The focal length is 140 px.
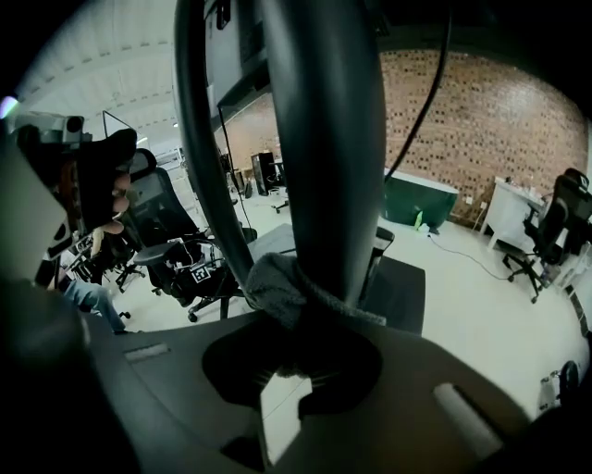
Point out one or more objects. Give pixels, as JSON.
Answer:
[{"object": "grey cloth", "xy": [278, 287]}]

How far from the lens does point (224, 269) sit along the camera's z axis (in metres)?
0.511

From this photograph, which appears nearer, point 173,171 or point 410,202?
point 410,202

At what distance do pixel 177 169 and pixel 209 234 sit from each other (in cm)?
427.4

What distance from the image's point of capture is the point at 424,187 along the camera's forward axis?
117.2 cm

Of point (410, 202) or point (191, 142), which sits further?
point (410, 202)

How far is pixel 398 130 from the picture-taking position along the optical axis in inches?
55.82

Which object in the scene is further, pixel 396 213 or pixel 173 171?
pixel 173 171

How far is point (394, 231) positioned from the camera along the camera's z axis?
1.462 metres

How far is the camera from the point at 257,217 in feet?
7.533

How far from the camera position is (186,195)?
341.1 cm

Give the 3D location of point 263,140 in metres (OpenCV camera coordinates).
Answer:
(-0.855, -2.423, 3.045)

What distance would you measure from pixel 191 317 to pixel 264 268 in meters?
1.102

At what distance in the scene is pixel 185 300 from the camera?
0.454 metres

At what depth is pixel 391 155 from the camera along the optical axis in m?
1.678

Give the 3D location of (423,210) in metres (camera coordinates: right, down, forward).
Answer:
(1.492, -0.310, 1.308)

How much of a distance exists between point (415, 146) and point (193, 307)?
9.762 feet

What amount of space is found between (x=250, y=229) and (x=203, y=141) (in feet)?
2.368
